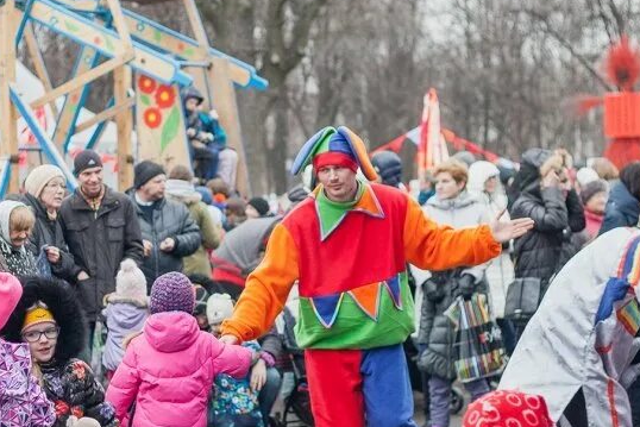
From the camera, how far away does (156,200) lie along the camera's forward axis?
10612mm

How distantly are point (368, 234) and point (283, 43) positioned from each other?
2099 centimetres

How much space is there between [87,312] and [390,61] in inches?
1712

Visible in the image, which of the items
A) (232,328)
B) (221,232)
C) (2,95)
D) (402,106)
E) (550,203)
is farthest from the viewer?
(402,106)

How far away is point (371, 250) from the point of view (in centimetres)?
669

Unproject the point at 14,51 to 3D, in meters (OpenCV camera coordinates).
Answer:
(-3.43, -1.82, 15.87)

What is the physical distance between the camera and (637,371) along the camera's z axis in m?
6.28

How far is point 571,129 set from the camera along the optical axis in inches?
2186

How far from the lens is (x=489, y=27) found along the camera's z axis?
46909 millimetres

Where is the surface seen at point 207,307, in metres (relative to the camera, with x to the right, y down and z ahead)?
(-0.71, 0.60, 8.97)

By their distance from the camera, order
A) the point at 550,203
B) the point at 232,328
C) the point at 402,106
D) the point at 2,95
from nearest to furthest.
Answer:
the point at 232,328, the point at 550,203, the point at 2,95, the point at 402,106

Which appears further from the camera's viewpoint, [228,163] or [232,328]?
[228,163]

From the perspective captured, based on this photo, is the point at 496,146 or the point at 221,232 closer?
the point at 221,232

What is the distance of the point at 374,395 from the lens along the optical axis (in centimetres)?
661

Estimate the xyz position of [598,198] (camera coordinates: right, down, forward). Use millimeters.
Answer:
(2259, -125, 11513)

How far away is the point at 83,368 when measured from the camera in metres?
5.40

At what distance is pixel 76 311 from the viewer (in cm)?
533

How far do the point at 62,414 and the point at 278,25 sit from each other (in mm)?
21784

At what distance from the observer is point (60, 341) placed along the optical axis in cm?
533

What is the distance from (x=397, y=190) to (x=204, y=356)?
4.26ft

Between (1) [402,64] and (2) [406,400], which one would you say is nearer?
(2) [406,400]

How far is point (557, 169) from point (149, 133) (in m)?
6.80

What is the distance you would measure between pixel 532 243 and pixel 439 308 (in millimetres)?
982
